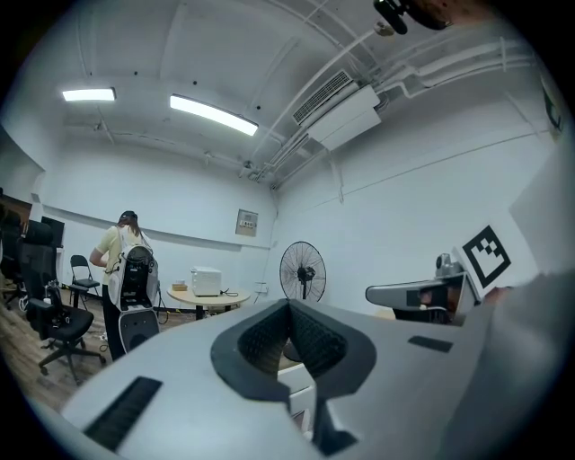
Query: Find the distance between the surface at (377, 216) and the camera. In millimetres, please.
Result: 1404 millimetres.
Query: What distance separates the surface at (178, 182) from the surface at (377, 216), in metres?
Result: 3.489 metres.
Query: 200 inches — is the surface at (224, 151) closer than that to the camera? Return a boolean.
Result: True
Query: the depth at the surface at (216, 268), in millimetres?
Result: 2575 millimetres.
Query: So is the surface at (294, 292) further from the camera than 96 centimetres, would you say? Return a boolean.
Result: True
